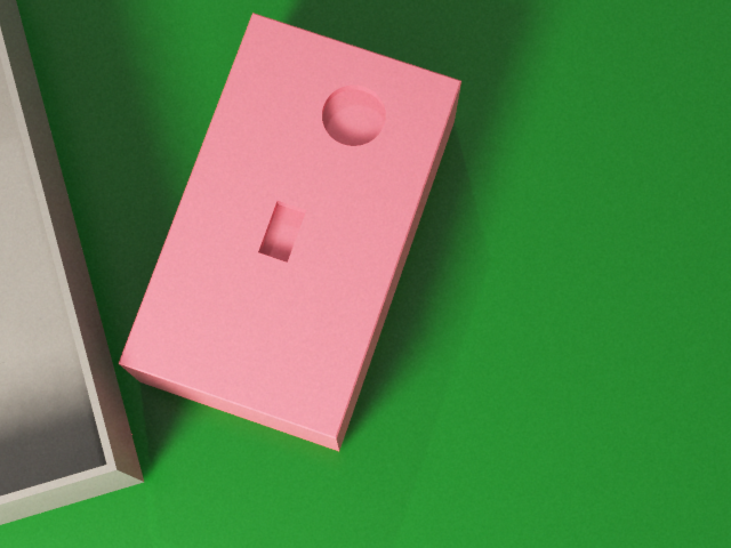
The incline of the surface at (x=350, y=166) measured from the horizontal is 0°.
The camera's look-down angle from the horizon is 78°.
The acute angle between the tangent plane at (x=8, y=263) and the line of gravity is 90°.
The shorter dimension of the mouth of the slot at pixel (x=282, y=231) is 1.0 cm.
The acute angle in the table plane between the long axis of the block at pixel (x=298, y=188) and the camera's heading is 20°.
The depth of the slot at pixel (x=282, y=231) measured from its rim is 0.5 cm.
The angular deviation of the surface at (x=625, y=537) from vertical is 90°.
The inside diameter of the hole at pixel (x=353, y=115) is 2.1 cm.
